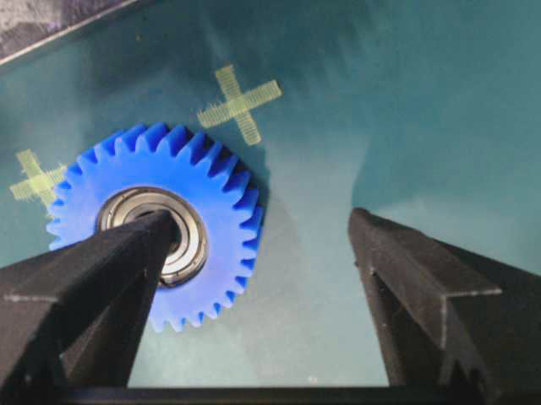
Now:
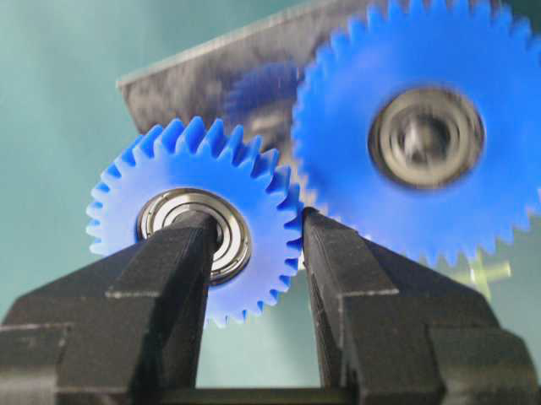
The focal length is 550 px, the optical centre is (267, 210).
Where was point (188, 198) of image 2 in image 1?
moved
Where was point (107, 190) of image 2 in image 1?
moved
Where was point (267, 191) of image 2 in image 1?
moved
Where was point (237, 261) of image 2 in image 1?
moved
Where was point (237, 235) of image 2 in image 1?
moved
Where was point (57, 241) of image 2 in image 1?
out of view
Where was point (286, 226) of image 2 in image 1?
moved
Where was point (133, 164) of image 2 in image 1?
moved
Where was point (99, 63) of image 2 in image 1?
out of view
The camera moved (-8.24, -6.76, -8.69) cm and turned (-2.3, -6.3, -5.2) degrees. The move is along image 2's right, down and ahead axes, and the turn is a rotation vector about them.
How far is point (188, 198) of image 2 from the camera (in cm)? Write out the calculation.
Same point in image 1: it moved, so can't triangulate
Depth by eye ≈ 16.1 cm
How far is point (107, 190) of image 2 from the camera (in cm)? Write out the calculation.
Same point in image 1: it moved, so can't triangulate
Depth by eye ≈ 16.4 cm
